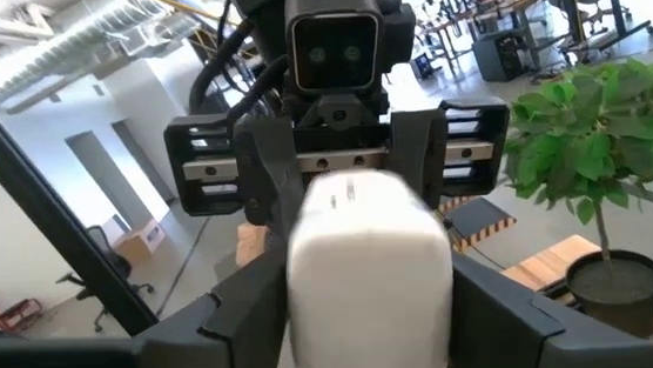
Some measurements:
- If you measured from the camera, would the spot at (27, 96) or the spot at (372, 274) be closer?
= spot at (372, 274)
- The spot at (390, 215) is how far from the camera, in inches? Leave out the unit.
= 3.5
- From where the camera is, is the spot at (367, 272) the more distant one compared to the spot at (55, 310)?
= No
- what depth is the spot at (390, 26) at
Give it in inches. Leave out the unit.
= 7.8
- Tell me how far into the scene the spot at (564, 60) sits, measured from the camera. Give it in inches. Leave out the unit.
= 171.4
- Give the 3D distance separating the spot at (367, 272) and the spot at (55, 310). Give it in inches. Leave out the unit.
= 224.2
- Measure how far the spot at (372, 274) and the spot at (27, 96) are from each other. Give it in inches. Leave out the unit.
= 229.2
